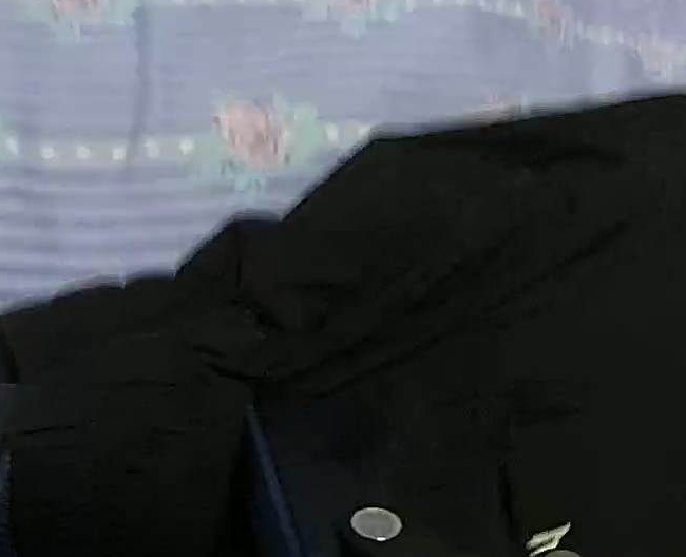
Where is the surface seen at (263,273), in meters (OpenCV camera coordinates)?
(-0.018, -0.001, 0.144)

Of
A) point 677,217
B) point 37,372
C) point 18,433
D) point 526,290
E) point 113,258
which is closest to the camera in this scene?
point 18,433

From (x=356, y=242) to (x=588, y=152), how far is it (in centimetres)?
9.6

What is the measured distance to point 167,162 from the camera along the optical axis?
0.156 m

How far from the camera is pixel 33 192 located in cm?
14.1

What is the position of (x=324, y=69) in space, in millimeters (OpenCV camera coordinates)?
(-3, -59, 180)

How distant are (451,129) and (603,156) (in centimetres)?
5.8

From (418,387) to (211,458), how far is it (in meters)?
0.058

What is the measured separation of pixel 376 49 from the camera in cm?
18.9

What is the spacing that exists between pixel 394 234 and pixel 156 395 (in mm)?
70

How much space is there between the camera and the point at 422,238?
159mm

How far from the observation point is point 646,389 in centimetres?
18.2

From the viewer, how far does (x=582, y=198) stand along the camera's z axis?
187 mm

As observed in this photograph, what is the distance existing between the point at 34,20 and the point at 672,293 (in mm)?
214

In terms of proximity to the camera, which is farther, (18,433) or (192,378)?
(192,378)

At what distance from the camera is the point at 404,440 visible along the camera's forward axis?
0.479 ft

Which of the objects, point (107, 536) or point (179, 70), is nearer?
point (107, 536)

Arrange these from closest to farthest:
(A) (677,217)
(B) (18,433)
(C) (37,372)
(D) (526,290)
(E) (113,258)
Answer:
(B) (18,433)
(C) (37,372)
(E) (113,258)
(D) (526,290)
(A) (677,217)

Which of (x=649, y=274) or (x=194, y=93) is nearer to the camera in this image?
(x=194, y=93)

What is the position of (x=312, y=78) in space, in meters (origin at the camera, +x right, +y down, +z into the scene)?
(-0.007, -0.056, 0.178)

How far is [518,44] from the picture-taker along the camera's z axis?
0.214 m

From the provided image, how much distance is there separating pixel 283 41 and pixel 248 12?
0.014 m

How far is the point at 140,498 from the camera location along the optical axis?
105mm
